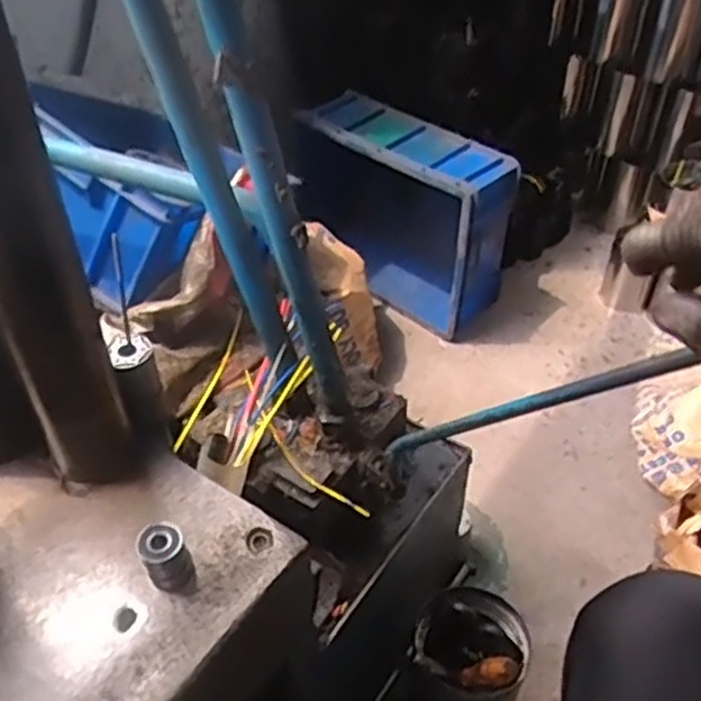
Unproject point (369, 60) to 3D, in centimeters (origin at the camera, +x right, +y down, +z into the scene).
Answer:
(3.3, -52.3, 141.9)

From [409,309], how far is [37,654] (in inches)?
41.37

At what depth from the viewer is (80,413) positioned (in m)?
0.554

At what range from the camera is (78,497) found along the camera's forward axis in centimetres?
58.0

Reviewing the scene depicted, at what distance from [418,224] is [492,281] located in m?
0.171

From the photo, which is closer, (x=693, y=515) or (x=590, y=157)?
(x=693, y=515)

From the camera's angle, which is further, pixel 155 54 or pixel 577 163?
pixel 577 163

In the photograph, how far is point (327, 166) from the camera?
1392mm

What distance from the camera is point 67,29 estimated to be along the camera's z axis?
1.078 metres

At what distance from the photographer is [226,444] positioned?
2.299ft

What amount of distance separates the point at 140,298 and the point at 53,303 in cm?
34.8

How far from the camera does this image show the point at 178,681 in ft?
1.569

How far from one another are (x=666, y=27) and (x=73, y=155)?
1087 mm

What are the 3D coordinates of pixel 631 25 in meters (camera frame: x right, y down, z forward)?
(0.492, -0.568, 1.381)

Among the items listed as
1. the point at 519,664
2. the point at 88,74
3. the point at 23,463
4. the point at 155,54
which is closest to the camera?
the point at 155,54

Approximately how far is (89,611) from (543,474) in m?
0.743

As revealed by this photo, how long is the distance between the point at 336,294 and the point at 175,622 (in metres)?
0.701

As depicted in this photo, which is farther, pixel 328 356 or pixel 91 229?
pixel 91 229

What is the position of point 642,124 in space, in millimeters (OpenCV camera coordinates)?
(549, -426, 1483)

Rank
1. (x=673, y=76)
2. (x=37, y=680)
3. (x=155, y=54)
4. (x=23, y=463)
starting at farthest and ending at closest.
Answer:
1. (x=673, y=76)
2. (x=23, y=463)
3. (x=155, y=54)
4. (x=37, y=680)

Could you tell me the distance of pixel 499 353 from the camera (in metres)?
1.328

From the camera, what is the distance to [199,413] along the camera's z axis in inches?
30.17

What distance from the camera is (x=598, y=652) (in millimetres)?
491
